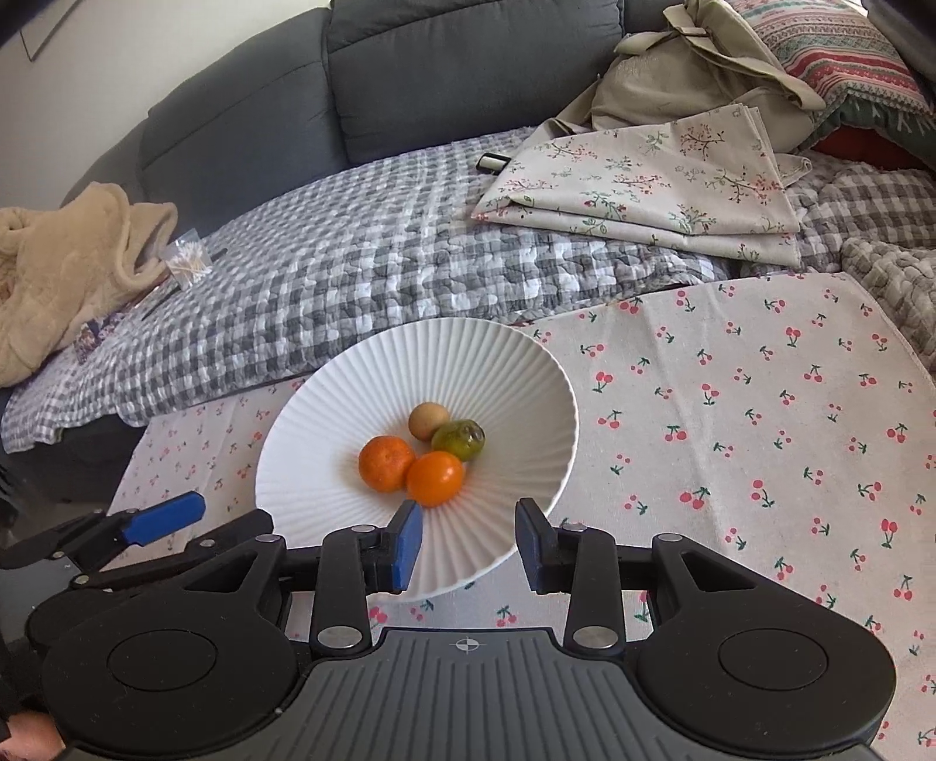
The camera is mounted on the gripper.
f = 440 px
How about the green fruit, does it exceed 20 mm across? yep
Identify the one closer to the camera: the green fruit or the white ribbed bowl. the green fruit
